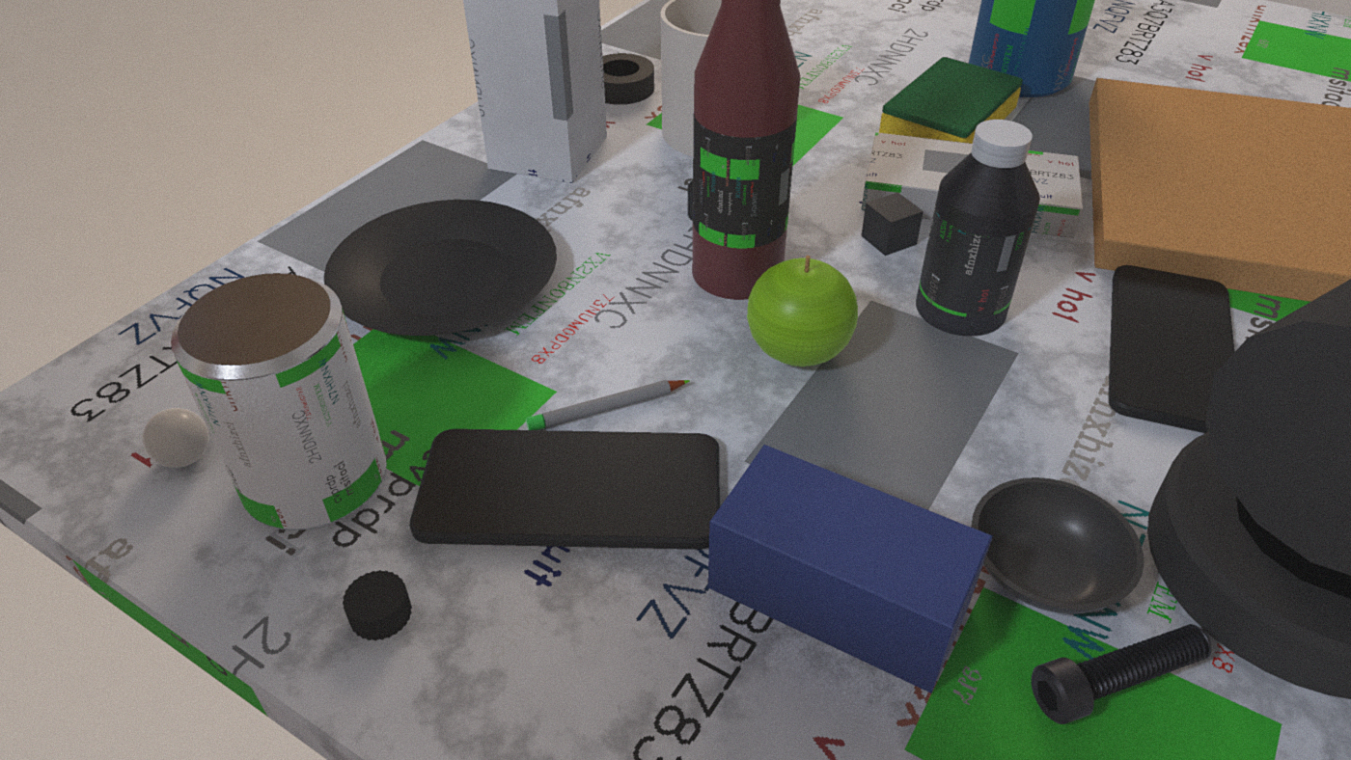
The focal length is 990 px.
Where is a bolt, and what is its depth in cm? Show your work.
Position in the image: (1113, 671)
Opposite edges: (1036, 700), (1208, 638)
Size in the image = √((1208 - 1036)² + (700 - 638)²) = 183 px
True size ≈ 8.0 cm
Distance from the camera = focal length · true size / size in the image = 990 · 8.0 / 183 = 43.3 cm
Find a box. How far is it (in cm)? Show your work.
Position in the image: (846, 564)
Opposite edges: (718, 511), (963, 615)
Size in the image = √((963 - 718)² + (615 - 511)²) = 266 px
True size ≈ 11.1 cm
Distance from the camera = focal length · true size / size in the image = 990 · 11.1 / 266 = 41.3 cm
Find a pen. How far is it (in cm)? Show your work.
Position in the image: (602, 404)
Opposite edges: (527, 425), (689, 381)
Size in the image = √((689 - 527)² + (425 - 381)²) = 168 px
True size ≈ 9.6 cm
Distance from the camera = focal length · true size / size in the image = 990 · 9.6 / 168 = 56.6 cm
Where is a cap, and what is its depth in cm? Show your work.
Position in the image: (377, 605)
Opposite edges: (366, 573), (388, 637)
Size in the image = √((388 - 366)² + (637 - 573)²) = 68 px
True size ≈ 3.1 cm
Distance from the camera = focal length · true size / size in the image = 990 · 3.1 / 68 = 45.1 cm
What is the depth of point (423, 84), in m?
2.82
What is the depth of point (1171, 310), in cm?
61.1
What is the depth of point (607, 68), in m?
0.84
